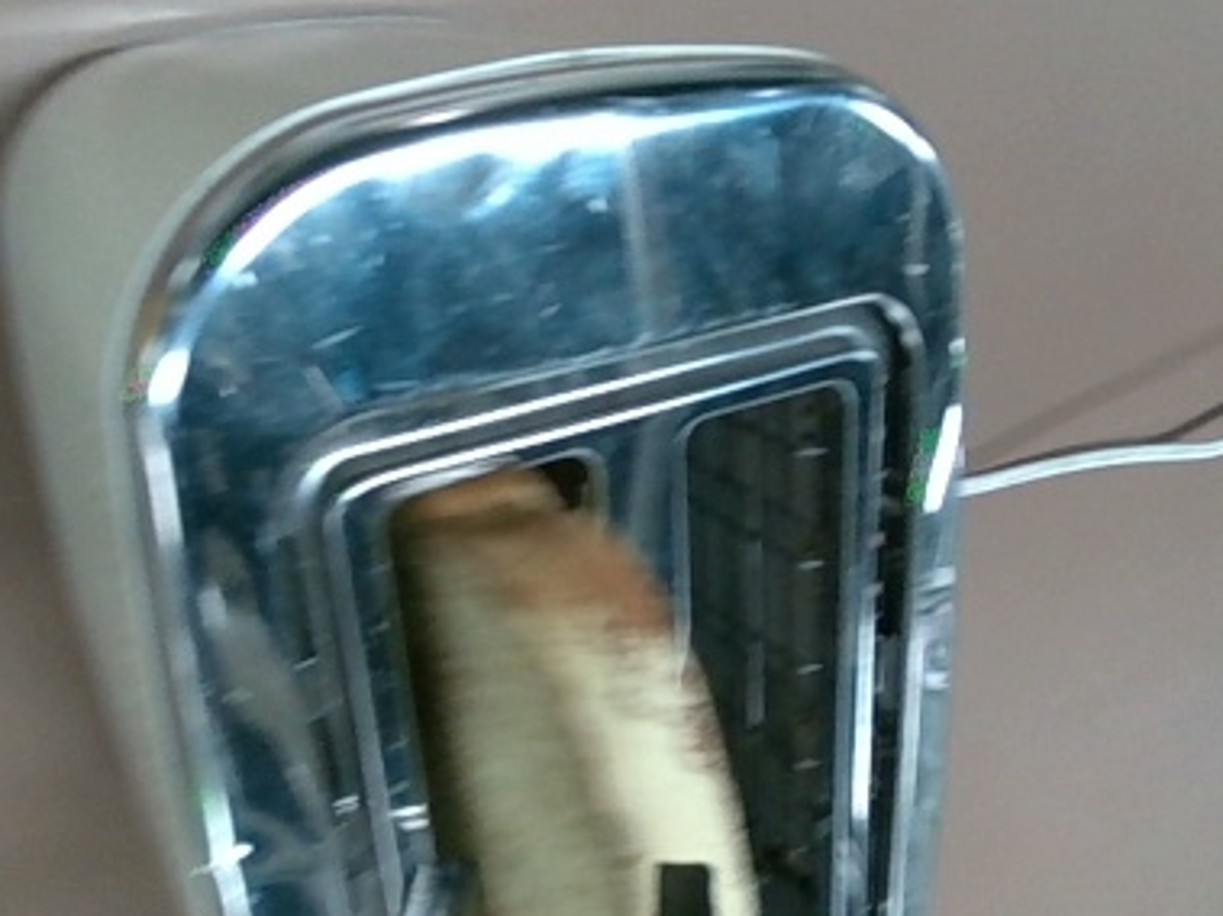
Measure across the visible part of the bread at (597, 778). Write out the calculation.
Real size ≈ 4.9 cm
Endpoints: (436, 824), (721, 744)
Size in pixels = √((721 − 436)² + (824 − 744)²) = 296 px
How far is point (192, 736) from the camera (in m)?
0.17
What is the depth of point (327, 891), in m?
0.19
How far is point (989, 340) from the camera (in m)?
0.50
